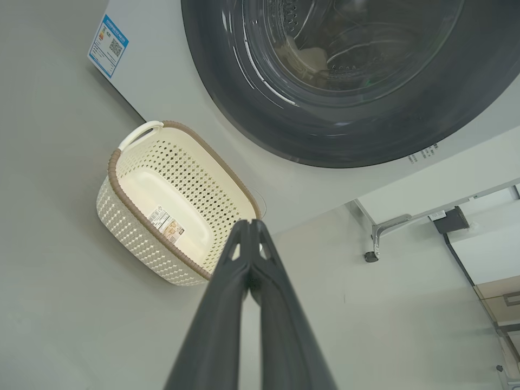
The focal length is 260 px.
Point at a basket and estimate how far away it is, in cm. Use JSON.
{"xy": [175, 199], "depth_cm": 58.4}
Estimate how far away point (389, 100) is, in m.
0.39
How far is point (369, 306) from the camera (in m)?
1.02
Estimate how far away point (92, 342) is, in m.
0.38
